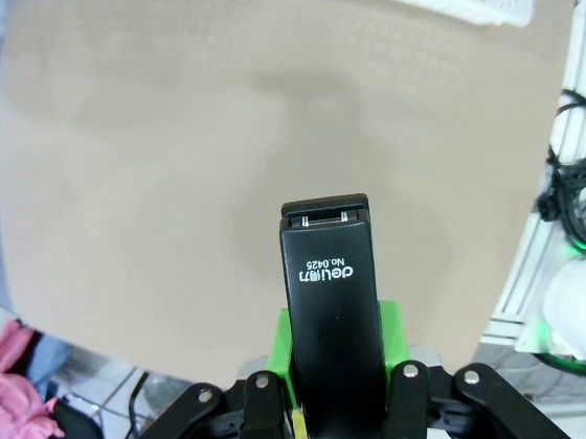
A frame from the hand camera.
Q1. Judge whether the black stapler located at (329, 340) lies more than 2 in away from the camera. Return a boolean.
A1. true

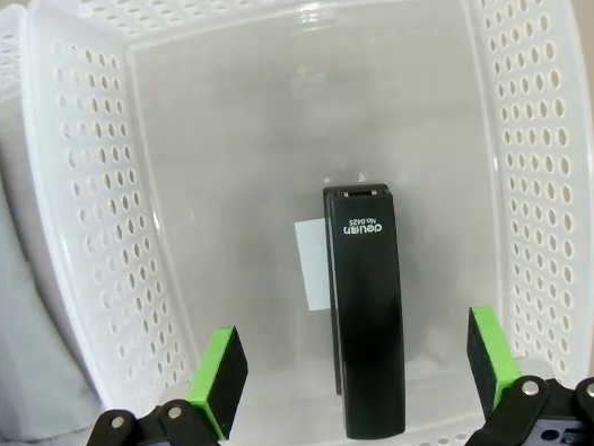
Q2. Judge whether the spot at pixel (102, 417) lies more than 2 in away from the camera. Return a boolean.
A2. true

